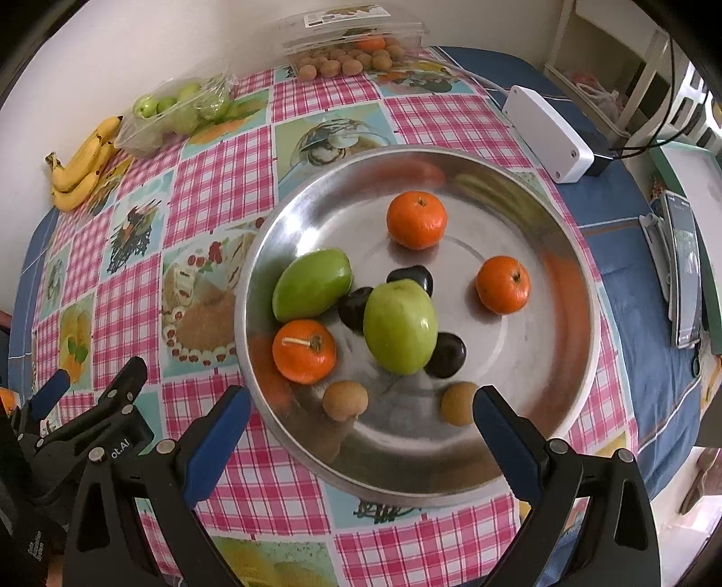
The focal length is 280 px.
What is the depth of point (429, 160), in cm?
17.9
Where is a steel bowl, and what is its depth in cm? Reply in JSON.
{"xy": [400, 455], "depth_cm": 14.8}
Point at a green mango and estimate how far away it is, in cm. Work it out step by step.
Pixel: (312, 284)
Edges: (272, 296), (351, 273)
Apparent size = √((351 − 272)² + (296 − 273)²) = 82 px
True size ≈ 5.0 cm
Distance = focal length × true size / apparent size = 280 × 5.0 / 82 = 17.1 cm
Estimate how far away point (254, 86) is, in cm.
28.5
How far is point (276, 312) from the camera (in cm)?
16.3
